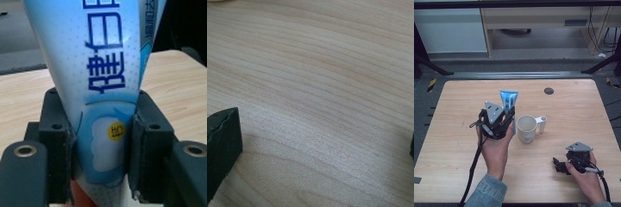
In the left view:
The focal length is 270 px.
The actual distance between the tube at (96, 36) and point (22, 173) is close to 43mm.
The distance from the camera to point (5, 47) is 1819mm.
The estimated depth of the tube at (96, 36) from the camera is 79mm.
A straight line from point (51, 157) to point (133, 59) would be 38mm long.
